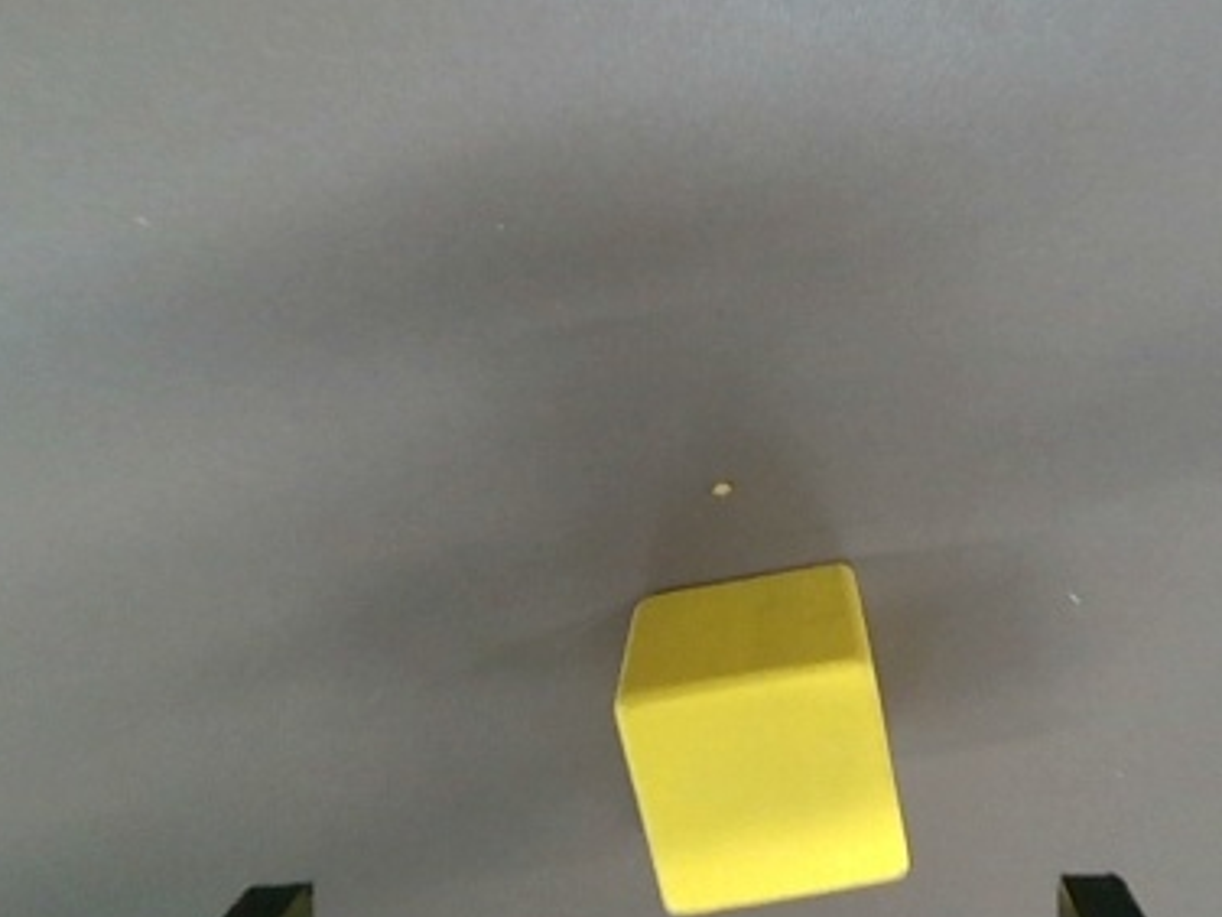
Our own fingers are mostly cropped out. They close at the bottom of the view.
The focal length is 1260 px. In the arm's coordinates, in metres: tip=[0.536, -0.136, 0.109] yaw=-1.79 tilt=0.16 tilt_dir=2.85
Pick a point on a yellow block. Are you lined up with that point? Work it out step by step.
Yellow block: pixel (758, 785)
Where the gripper would land: (714, 642)
Offset right in the picture ≈ 0.007 m
Offset up in the picture ≈ -0.024 m
Picture right, in the arm's axes = (cos(yaw), sin(yaw)) = (cos(-1.79), sin(-1.79)) = (-0.217, -0.976)
Picture up, in the arm's axes = (-sin(yaw), cos(yaw)) = (0.976, -0.217)
Move = offset right * picture right + offset up * picture up = 0.007 * (-0.217, -0.976) + (-0.024) * (0.976, -0.217) = (-0.025, -0.002) m
Goal = tip + move = (0.536, -0.136) + (-0.025, -0.002) = (0.511, -0.138) m
Distance to move = sqrt((-0.025)^2 + (-0.002)^2) = 0.025 m
Lined up (within 0.02 m)? 0.025 >= 0.02, so no
